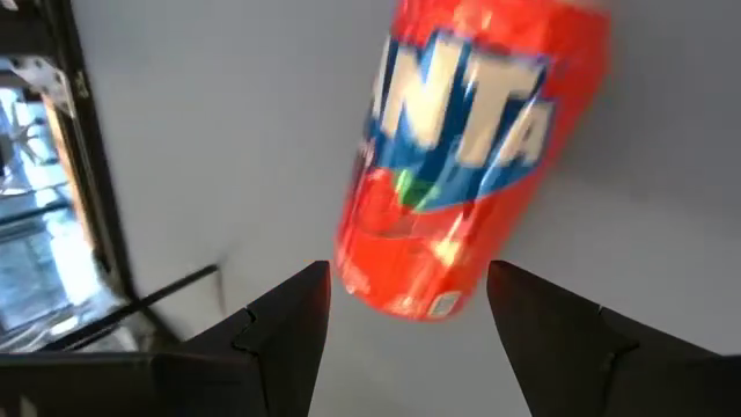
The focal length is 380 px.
The straight-line distance between the gripper tips and the red Fanta can is 4.9 cm.
